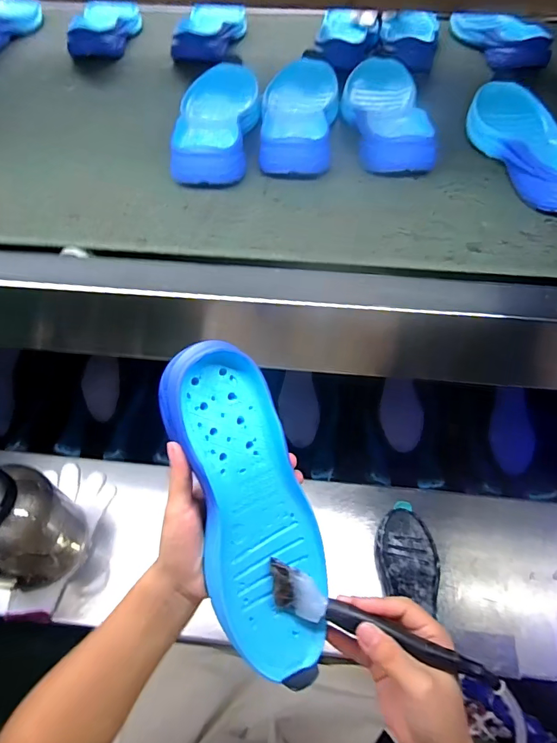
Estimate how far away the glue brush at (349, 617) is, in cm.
32.1
